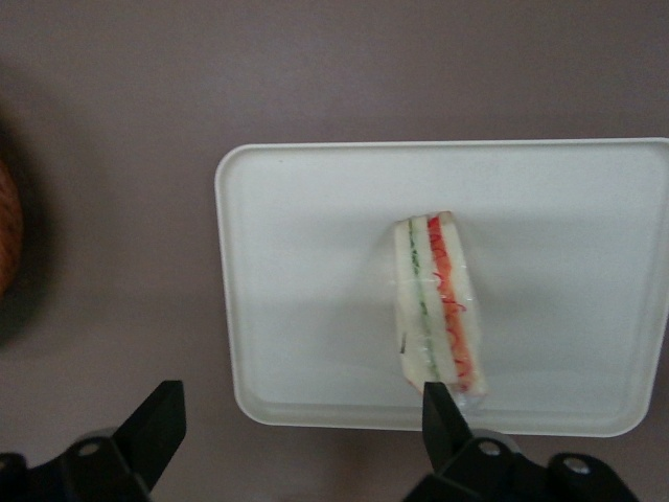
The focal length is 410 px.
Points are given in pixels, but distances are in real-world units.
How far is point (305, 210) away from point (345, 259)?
2.16 inches

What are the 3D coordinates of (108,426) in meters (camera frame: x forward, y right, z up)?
(0.430, -0.245, -0.181)

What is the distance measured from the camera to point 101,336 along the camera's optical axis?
40.0 cm

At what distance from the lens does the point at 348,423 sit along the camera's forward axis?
39.6cm

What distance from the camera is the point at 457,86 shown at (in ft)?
1.020

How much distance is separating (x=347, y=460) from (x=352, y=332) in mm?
145

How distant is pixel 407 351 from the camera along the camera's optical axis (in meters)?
0.301

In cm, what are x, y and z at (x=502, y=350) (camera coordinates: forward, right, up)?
(36.4, 14.8, -8.5)

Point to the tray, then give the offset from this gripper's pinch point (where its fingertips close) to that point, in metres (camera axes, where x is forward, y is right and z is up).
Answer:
[303,272], offset (0.199, -0.018, 0.038)

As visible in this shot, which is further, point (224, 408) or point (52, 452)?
point (52, 452)

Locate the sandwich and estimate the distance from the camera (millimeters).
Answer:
(439, 309), 297 millimeters

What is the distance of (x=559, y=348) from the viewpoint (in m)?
0.358

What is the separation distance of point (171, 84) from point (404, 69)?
0.188 m

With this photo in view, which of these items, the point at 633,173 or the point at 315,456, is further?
the point at 315,456

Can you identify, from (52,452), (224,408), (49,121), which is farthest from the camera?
(52,452)

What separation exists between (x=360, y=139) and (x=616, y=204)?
0.693ft

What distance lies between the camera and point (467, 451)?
10.3 centimetres

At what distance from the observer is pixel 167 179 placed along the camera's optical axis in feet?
1.156

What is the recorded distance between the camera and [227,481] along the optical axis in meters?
0.435
